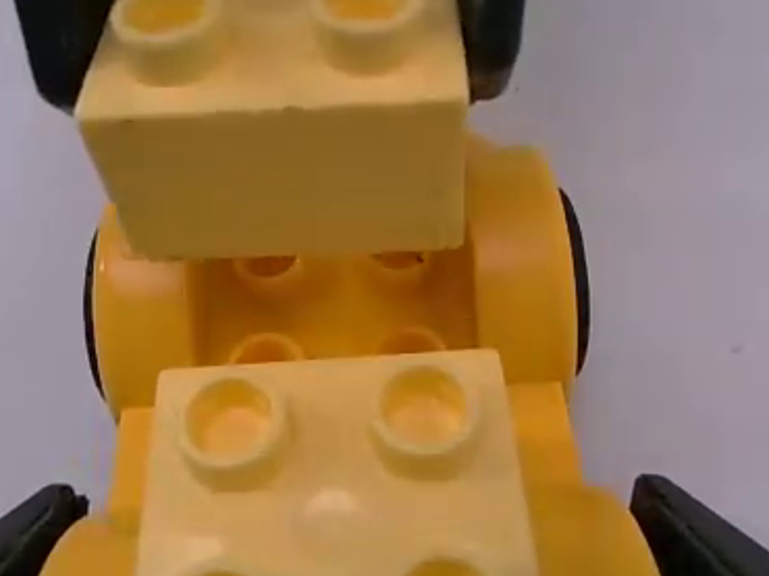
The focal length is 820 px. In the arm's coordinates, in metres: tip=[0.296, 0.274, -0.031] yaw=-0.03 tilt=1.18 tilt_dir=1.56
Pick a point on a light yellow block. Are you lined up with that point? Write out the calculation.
Light yellow block: at (337, 564)
Spot straight below the gripper: (357, 529)
Error right in the picture ≈ -0.001 m
Error up in the picture ≈ -0.014 m
Picture right, in the arm's axes = (cos(yaw), sin(yaw)) = (cos(-0.03), sin(-0.03)) = (1.000, -0.030)
Picture up, in the arm's axes = (-sin(yaw), cos(yaw)) = (0.030, 1.000)
Move = error right × picture right + error up × picture up = -0.001 × (1.000, -0.030) + (-0.014) × (0.030, 1.000) = (-0.001, -0.014) m
Target = tip + move = (0.296, 0.274) + (-0.001, -0.014) = (0.295, 0.260) m
Distance to move = √((-0.001)² + (-0.014)²) = 0.014 m
Lined up (within 0.02 m)? 0.014 < 0.02, so yes
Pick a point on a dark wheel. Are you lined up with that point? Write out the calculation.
Dark wheel: at (572, 221)
Spot straight below the gripper: (357, 529)
Error right in the picture ≈ 0.028 m
Error up in the picture ≈ 0.033 m
Picture right, in the arm's axes = (cos(yaw), sin(yaw)) = (cos(-0.03), sin(-0.03)) = (1.000, -0.030)
Picture up, in the arm's axes = (-sin(yaw), cos(yaw)) = (0.030, 1.000)
Move = error right × picture right + error up × picture up = 0.028 × (1.000, -0.030) + 0.033 × (0.030, 1.000) = (0.029, 0.032) m
Target = tip + move = (0.296, 0.274) + (0.029, 0.032) = (0.325, 0.306) m
Distance to move = √(0.029² + 0.032²) = 0.043 m
Lined up (within 0.02 m)? 0.043 ≥ 0.02, so no
